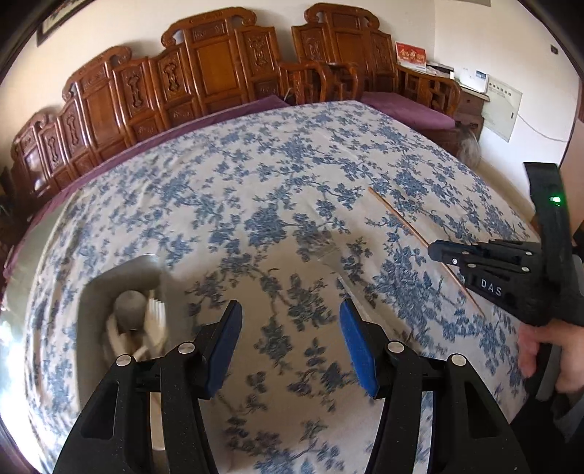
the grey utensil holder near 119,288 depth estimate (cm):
19.4
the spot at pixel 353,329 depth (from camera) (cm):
9.7
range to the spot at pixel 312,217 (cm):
27.2
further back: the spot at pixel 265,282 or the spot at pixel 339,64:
spot at pixel 339,64
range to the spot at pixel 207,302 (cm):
21.0
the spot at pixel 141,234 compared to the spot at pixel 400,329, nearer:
spot at pixel 400,329
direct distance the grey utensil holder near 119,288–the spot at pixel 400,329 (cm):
29.4
